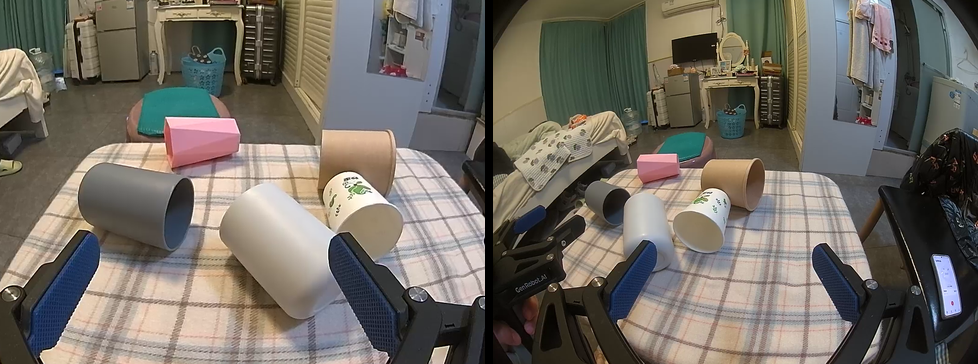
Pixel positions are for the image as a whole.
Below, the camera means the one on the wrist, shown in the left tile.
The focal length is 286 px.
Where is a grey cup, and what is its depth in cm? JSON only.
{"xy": [136, 205], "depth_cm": 23.8}
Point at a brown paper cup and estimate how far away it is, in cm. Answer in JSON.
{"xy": [358, 158], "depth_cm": 28.9}
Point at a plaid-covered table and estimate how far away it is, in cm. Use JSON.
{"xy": [224, 337], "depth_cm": 18.5}
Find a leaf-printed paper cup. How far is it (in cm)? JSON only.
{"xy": [360, 212], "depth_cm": 21.1}
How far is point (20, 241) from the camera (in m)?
0.871
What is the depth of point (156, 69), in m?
2.729
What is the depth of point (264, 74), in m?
2.432
